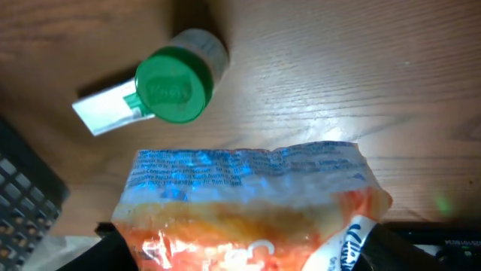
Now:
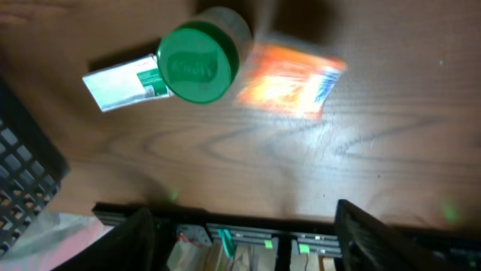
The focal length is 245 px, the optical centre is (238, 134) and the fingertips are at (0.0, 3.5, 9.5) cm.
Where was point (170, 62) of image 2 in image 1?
[148, 87]
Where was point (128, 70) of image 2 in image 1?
[114, 94]
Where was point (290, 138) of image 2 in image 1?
[277, 146]
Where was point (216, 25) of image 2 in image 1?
[187, 49]
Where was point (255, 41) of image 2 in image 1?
[230, 56]
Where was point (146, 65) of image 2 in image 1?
[130, 89]
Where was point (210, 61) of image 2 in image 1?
[184, 83]
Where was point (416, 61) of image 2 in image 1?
[384, 63]
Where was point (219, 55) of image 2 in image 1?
[191, 77]
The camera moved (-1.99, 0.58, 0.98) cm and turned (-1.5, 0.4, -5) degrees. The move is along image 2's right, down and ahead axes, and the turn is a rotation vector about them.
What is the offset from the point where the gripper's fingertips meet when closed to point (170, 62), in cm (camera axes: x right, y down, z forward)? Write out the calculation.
In image 1: (148, 87)
Lens distortion: small
Corrected for the turn = (148, 87) rotated by (1.5, -0.4, 5) degrees = (150, 72)
Disparity in x = 150 − 170 = -20 px
Pixels from centre = 150 − 238 = -88 px
Depth = (focal length × move right − pixels from centre × move ahead) / disparity = (245 × (-1.99) − (-88) × 0.98) / (-20) = (-487.55 − (-86.24)) / (-20) = -401.31 / (-20) = 20.1 cm
Right of the camera = (x − centre x) × depth / focal length = (170 − 238) × 20.1 / 245 = -5.6 cm
Down from the camera = (y − centre y) × depth / focal length = (62 − 134) × 20.1 / 245 = -5.9 cm
Offset = (right, down, depth) − fingertips = (-5.6, -5.9, 20.1) − (0.0, 3.5, 9.5) = (-5.6, -9.4, 10.6) cm
Would the fingertips close on that exact spot? no
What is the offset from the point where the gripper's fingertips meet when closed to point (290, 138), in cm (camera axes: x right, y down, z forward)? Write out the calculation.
In image 1: (277, 146)
Lens distortion: small
Corrected for the turn = (277, 146) rotated by (1.5, -0.4, 5) degrees = (274, 143)
Disparity in x = 274 − 290 = -16 px
Pixels from centre = 274 − 238 = 36 px
Depth = (focal length × move right − pixels from centre × move ahead) / disparity = (245 × (-1.99) − 36 × 0.98) / (-16) = (-487.55 − 35.28) / (-16) = -522.83 / (-16) = 32.7 cm
Right of the camera = (x − centre x) × depth / focal length = (290 − 238) × 32.7 / 245 = 6.9 cm
Down from the camera = (y − centre y) × depth / focal length = (138 − 134) × 32.7 / 245 = 0.5 cm
Offset = (right, down, depth) − fingertips = (6.9, 0.5, 32.7) − (0.0, 3.5, 9.5) = (6.9, -3.0, 23.2) cm
Would the fingertips close on that exact spot? no
